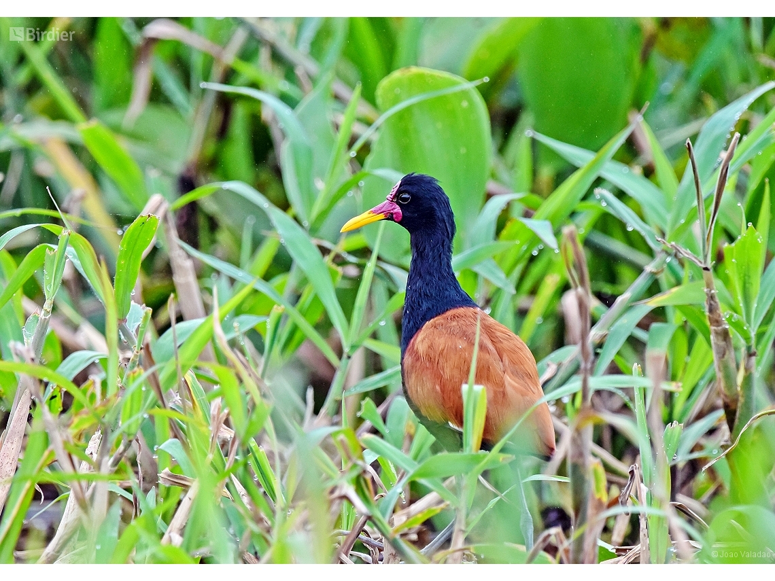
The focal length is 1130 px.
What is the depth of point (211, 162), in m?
0.714
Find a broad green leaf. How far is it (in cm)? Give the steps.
Pixel: (430, 145)
Opposite edges: (405, 254), (438, 71)
Apparent size = sqrt((438 - 405)^2 + (254 - 71)^2) = 186 px
True size: about 10.4 cm
Distance from the camera = focal length * true size / apparent size = 1130 * 10.4 / 186 = 63.2 cm
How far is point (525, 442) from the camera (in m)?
0.542
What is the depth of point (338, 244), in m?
0.658
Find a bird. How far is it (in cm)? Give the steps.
Pixel: (455, 333)
Opposite edges: (392, 189), (525, 452)
Apparent size = sqrt((525 - 392)^2 + (452 - 189)^2) = 295 px
True size: about 15.0 cm
Distance from the camera = focal length * true size / apparent size = 1130 * 15.0 / 295 = 57.5 cm
